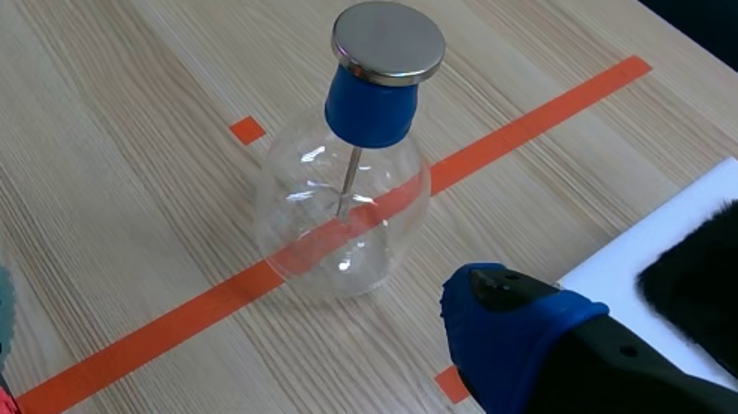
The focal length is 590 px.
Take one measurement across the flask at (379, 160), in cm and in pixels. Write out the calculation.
Actual span ≈ 7.7 cm
Edge pixels: (295, 119), (428, 185)
Apparent span = √((428 - 295)² + (185 - 119)²) = 148 px
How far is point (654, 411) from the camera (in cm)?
7.0
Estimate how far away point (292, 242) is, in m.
0.312
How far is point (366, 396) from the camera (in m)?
0.322
